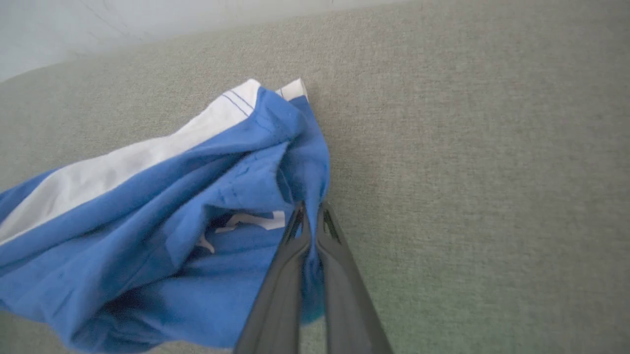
camera depth of the point at x=367, y=24: 19.8 centimetres.
farther from viewpoint the point at x=386, y=162 vs the point at x=162, y=85: The point at x=162, y=85.
depth to the point at x=530, y=295: 10.1 centimetres.
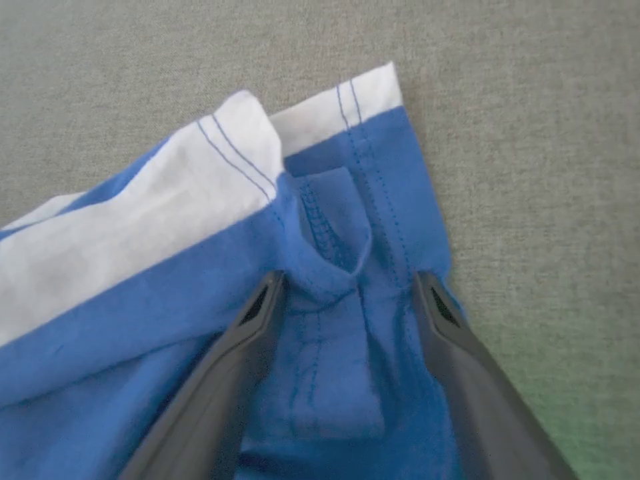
camera depth of the point at x=206, y=109: 14.5 centimetres.
farther from viewpoint the leg hem @ x=332, y=267 vs the point at x=389, y=29: The point at x=389, y=29.
depth to the point at x=605, y=391: 7.8 centimetres.
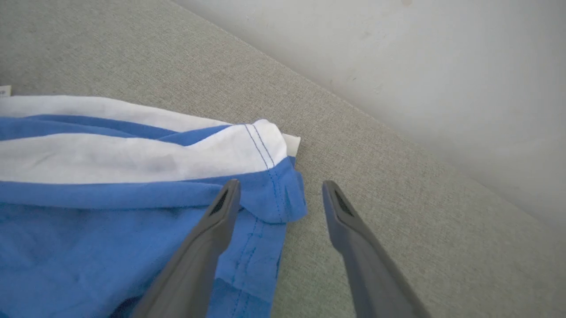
camera depth of the pale wall @ x=397, y=53: 23.4 centimetres.
farther from viewpoint the point at x=227, y=230 vs the point at x=480, y=110: The point at x=480, y=110.
depth to the point at x=525, y=103: 20.0 centimetres.
